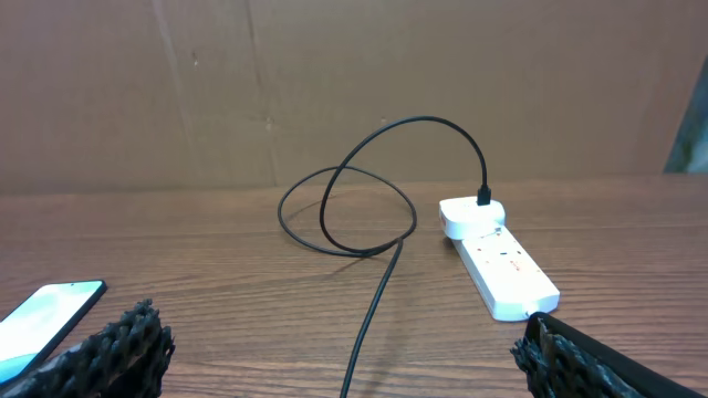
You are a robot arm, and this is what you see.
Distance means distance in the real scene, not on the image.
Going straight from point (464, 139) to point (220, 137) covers 40.8 centimetres.
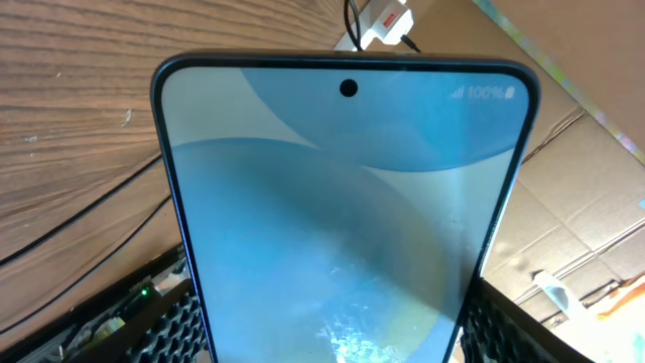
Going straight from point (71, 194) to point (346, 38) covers 36.3 centimetres.
